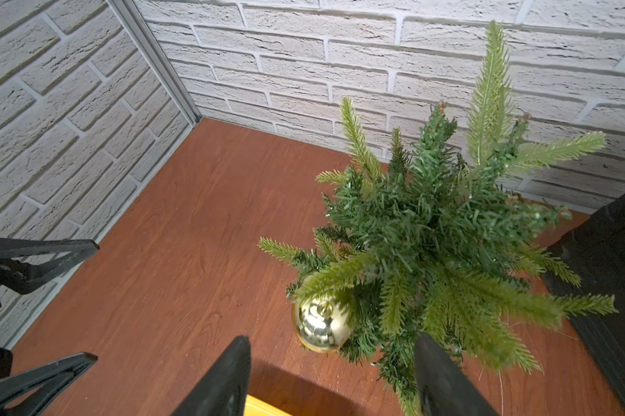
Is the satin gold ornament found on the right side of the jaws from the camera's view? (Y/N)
N
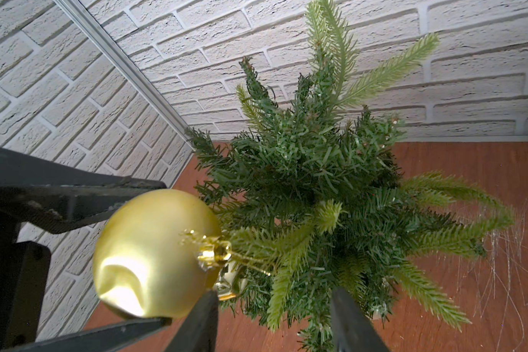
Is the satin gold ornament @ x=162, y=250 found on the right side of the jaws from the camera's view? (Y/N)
N
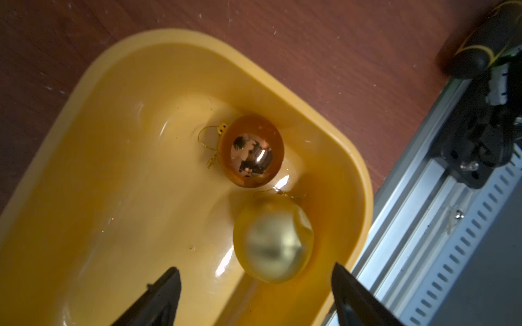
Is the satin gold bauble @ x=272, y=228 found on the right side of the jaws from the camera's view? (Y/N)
Y
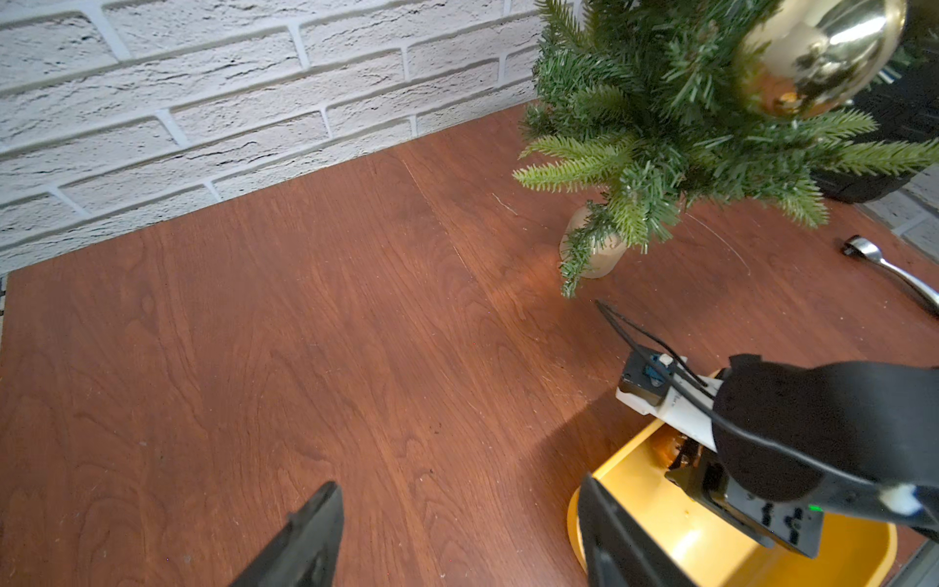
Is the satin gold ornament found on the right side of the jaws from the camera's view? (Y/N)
Y
